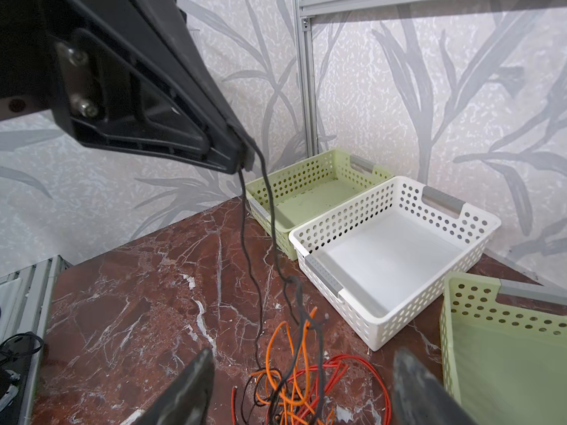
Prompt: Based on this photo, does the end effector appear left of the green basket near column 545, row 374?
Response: Yes.

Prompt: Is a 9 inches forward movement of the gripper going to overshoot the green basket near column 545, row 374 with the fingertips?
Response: Yes.

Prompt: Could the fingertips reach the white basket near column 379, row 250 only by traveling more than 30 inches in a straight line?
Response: No.

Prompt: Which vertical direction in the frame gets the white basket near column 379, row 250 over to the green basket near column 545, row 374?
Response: Down.

